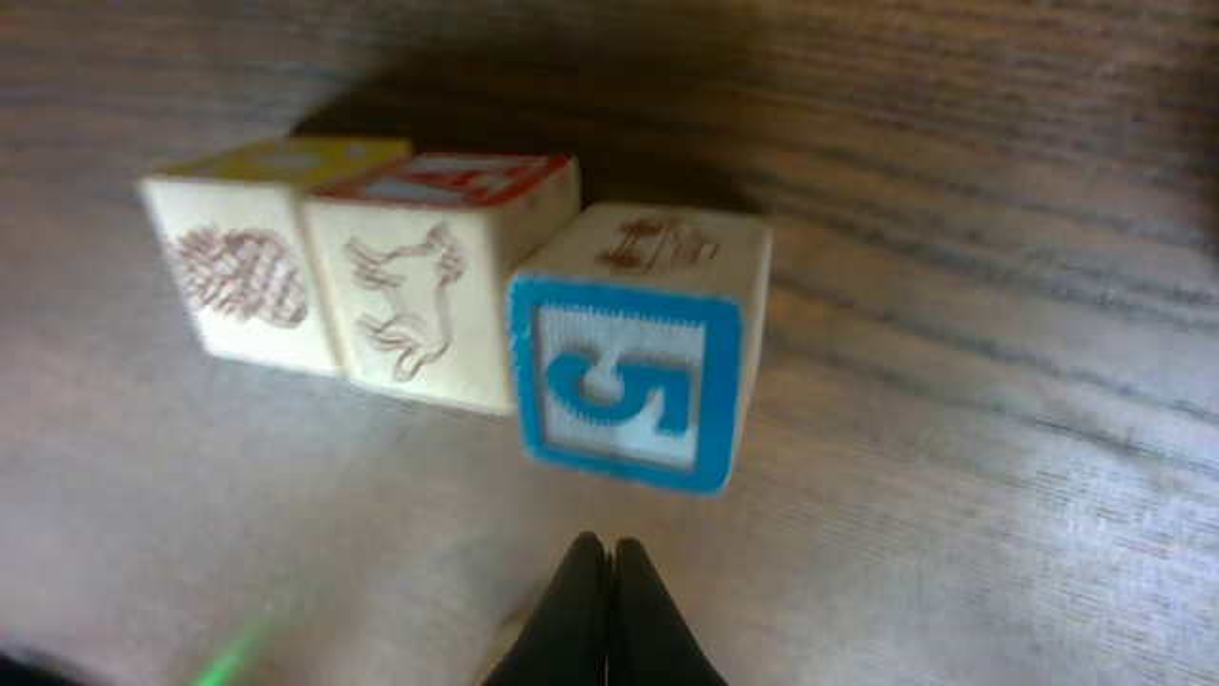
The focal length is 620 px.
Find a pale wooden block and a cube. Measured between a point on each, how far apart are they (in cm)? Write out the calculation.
Pale wooden block: pixel (221, 199), depth ~ 8.7 cm
Cube: pixel (637, 296), depth ~ 7.2 cm
Difference in the image plane ~ 6.0 cm
Depth difference = 8.7 - 7.2 = 1.5 cm
Total distance = sqrt(difference in the image plane**2 + depth difference**2) = sqrt(6.0**2 + 1.5**2) = 6.2 cm
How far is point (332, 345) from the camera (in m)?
0.094
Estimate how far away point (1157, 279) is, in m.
0.081
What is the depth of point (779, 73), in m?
0.083
